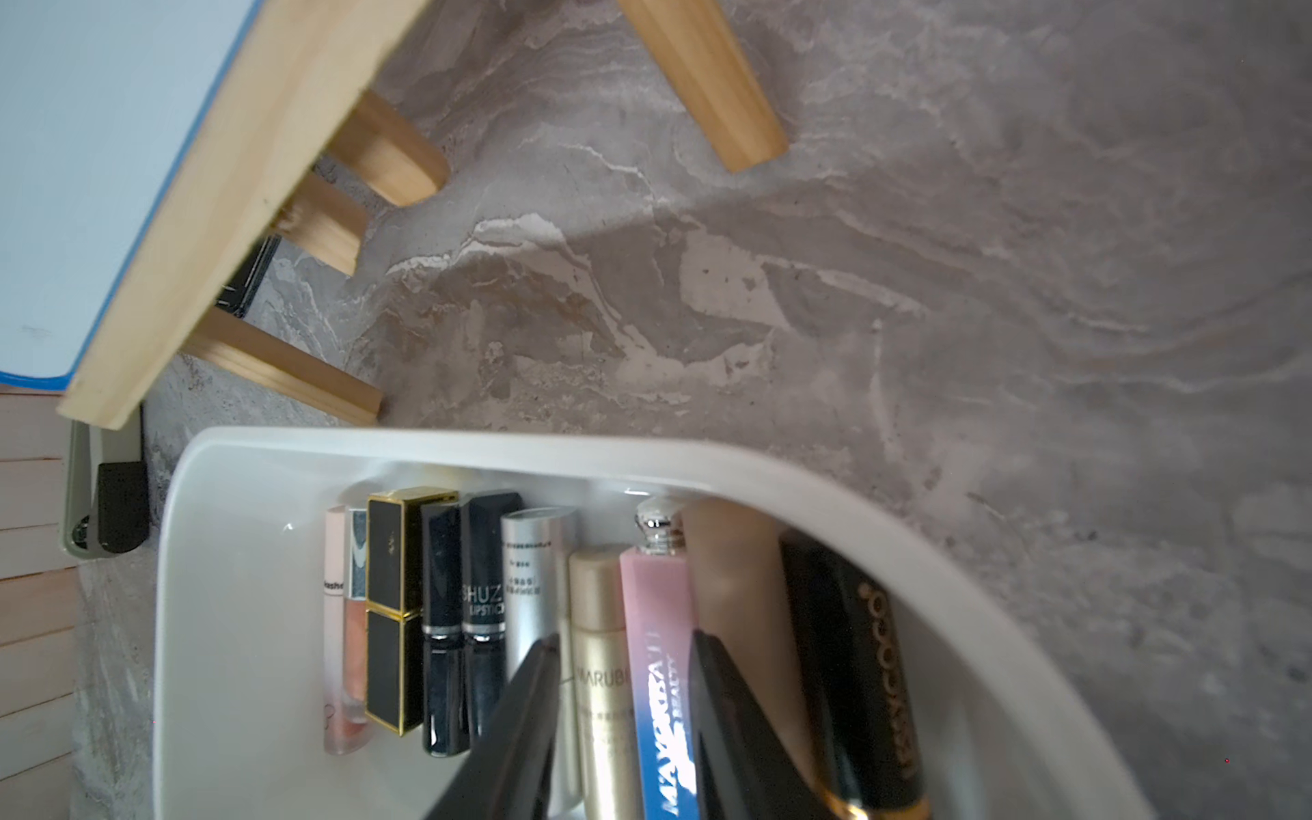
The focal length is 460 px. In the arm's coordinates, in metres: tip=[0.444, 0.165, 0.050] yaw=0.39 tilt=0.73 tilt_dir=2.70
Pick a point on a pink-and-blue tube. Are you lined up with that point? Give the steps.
Pink-and-blue tube: at (652, 610)
Spot straight below the gripper: (678, 646)
Gap right in the image: about -0.007 m
Gap up in the image: about 0.007 m
Image right, in the arm's axes = (cos(yaw), sin(yaw)) = (cos(0.39), sin(0.39)) = (0.925, 0.380)
Image up, in the arm's axes = (-sin(yaw), cos(yaw)) = (-0.380, 0.925)
Move = gap right * image right + gap up * image up = -0.007 * (0.925, 0.380) + 0.007 * (-0.380, 0.925) = (-0.009, 0.004) m
Goal = tip + move = (0.444, 0.165) + (-0.009, 0.004) = (0.435, 0.169) m
Length of the move = sqrt((-0.009)^2 + 0.004^2) = 0.010 m
Lined up (within 0.02 m)? 0.010 < 0.02, so yes
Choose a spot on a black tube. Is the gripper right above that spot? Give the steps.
Black tube: at (858, 639)
Spot straight below the gripper: (678, 646)
Gap right in the image: about 0.037 m
Gap up in the image: about 0.009 m
Image right, in the arm's axes = (cos(yaw), sin(yaw)) = (cos(0.39), sin(0.39)) = (0.925, 0.380)
Image up, in the arm's axes = (-sin(yaw), cos(yaw)) = (-0.380, 0.925)
Move = gap right * image right + gap up * image up = 0.037 * (0.925, 0.380) + 0.009 * (-0.380, 0.925) = (0.031, 0.022) m
Goal = tip + move = (0.444, 0.165) + (0.031, 0.022) = (0.475, 0.187) m
Length of the move = sqrt(0.031^2 + 0.022^2) = 0.038 m
Lined up (within 0.02 m)? 0.038 >= 0.02, so no
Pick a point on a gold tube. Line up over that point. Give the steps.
Gold tube: at (600, 624)
Spot straight below the gripper: (678, 646)
Gap right in the image: about -0.023 m
Gap up in the image: about 0.000 m
Image right, in the arm's axes = (cos(yaw), sin(yaw)) = (cos(0.39), sin(0.39)) = (0.925, 0.380)
Image up, in the arm's axes = (-sin(yaw), cos(yaw)) = (-0.380, 0.925)
Move = gap right * image right + gap up * image up = -0.023 * (0.925, 0.380) + 0.000 * (-0.380, 0.925) = (-0.021, -0.009) m
Goal = tip + move = (0.444, 0.165) + (-0.021, -0.009) = (0.423, 0.156) m
Length of the move = sqrt((-0.021)^2 + (-0.009)^2) = 0.023 m
Lined up before moving (within 0.02 m)? 0.023 >= 0.02, so no
